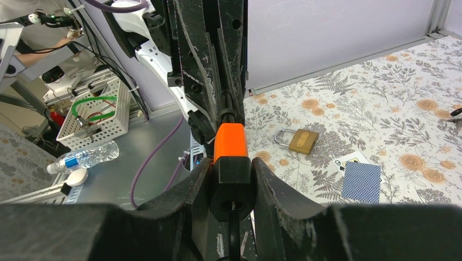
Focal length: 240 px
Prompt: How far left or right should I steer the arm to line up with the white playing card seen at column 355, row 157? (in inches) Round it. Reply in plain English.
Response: Estimate: 10 inches to the right.

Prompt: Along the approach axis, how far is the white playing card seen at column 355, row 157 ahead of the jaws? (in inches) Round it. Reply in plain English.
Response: 8 inches in the pointing direction.

